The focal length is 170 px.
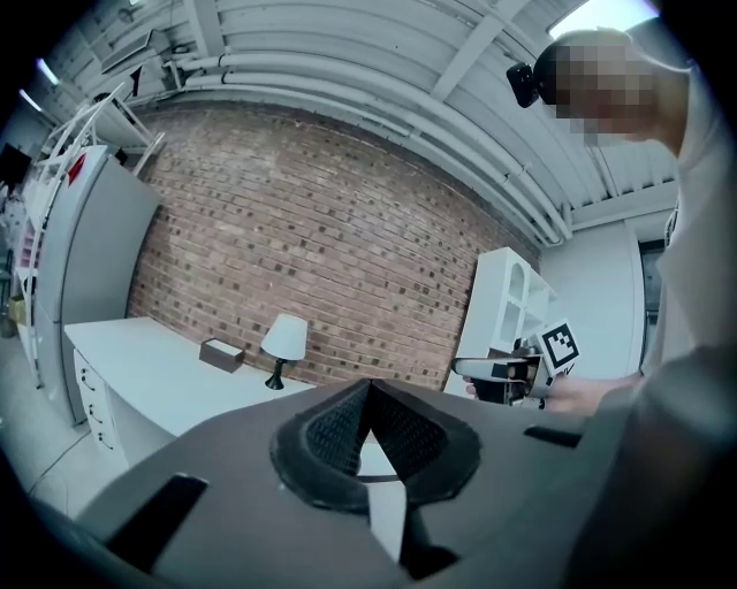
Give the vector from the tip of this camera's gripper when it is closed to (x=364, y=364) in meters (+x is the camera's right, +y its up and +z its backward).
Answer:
(-0.046, -0.367, -0.890)

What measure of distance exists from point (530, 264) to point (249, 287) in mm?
2574

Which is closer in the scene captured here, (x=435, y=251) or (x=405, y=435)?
(x=405, y=435)

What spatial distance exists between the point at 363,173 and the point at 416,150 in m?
0.555

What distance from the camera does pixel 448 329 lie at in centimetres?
117.2

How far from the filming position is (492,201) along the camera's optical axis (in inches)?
53.68

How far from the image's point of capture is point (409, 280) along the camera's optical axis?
43.01 inches

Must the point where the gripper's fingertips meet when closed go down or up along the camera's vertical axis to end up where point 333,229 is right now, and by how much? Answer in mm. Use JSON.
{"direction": "up", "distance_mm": 433}

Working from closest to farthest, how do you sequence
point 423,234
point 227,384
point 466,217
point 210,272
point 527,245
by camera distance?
point 227,384 < point 210,272 < point 423,234 < point 466,217 < point 527,245

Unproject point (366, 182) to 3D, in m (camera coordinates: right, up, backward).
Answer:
(-0.027, 0.741, -1.032)

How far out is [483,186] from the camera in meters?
1.253

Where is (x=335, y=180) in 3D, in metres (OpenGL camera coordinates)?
(-0.223, 0.727, -0.976)

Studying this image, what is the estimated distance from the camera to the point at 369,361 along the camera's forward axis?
3.309 feet

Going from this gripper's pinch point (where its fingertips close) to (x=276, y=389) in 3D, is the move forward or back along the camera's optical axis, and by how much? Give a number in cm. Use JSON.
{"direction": "forward", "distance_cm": 61.3}

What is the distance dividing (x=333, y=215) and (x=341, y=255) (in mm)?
254

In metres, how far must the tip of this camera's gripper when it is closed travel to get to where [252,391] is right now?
0.827

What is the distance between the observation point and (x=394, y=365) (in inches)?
41.45

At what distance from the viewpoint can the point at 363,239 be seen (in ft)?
3.336

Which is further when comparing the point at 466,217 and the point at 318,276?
the point at 466,217

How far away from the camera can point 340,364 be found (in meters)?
0.962

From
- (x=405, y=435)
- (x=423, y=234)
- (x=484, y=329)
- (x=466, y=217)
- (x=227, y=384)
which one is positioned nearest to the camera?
(x=405, y=435)

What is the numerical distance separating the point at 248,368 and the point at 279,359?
0.228m

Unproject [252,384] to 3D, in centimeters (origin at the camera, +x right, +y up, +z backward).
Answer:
(-55.3, -42.6, -66.9)

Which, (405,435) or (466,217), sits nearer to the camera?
(405,435)

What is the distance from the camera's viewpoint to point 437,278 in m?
1.152

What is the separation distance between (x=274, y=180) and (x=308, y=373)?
1177 millimetres

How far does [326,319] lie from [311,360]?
0.253 meters
